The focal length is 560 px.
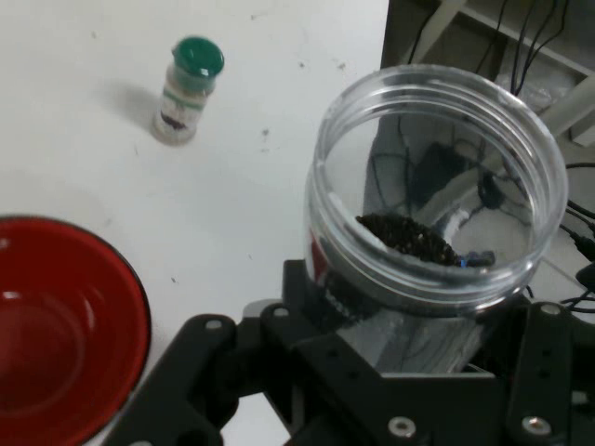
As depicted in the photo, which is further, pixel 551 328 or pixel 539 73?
pixel 539 73

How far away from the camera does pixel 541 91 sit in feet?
4.92

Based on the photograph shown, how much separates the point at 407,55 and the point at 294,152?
2.967 ft

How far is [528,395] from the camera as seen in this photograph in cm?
10.6

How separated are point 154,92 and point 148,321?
23.3cm

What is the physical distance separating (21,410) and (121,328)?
0.08 metres

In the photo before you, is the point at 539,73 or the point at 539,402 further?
the point at 539,73

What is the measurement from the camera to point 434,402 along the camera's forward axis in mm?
110

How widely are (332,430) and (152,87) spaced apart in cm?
45.5

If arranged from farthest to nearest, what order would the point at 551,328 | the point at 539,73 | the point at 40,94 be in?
the point at 539,73 → the point at 40,94 → the point at 551,328

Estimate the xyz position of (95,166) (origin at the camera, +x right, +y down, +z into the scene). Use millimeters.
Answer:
(-163, -45, 455)

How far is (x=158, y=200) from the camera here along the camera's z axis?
463 millimetres

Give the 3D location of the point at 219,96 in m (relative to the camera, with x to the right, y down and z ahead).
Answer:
(-0.073, -0.119, 0.528)

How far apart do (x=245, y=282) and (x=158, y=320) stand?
76 millimetres

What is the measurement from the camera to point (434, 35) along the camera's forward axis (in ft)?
4.15

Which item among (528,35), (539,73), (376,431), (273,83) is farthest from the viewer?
(539,73)

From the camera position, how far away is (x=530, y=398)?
0.346 ft

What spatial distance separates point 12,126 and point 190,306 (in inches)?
7.82

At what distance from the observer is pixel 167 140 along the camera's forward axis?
48.1 centimetres

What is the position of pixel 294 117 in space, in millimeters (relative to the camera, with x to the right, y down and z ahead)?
(-4, -103, 549)

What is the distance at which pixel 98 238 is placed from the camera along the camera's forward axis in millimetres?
371

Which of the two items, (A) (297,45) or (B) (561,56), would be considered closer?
(A) (297,45)

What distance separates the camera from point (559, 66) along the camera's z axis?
1479 millimetres
